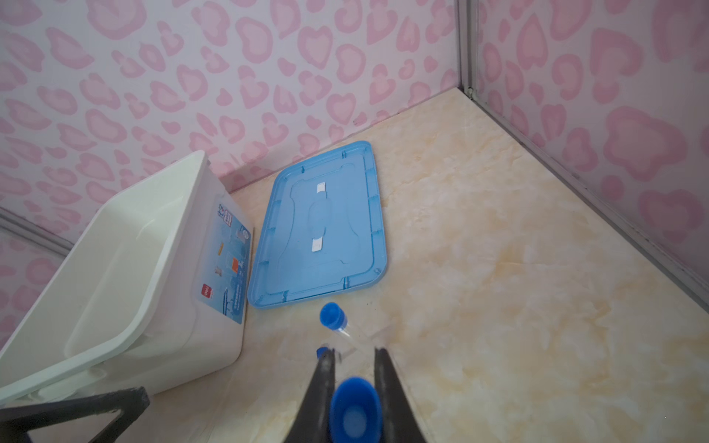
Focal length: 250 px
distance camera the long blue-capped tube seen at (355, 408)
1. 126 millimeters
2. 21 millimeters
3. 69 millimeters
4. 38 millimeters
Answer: 3
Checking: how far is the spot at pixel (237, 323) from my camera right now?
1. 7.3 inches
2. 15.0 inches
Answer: 2
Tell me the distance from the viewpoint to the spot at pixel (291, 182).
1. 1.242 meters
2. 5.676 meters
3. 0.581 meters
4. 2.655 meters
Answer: 3
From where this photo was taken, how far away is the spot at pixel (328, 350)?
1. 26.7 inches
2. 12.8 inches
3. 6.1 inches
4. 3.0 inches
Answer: 2
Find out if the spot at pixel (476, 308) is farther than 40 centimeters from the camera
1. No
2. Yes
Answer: 1
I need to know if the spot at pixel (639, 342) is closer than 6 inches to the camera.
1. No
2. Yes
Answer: 1
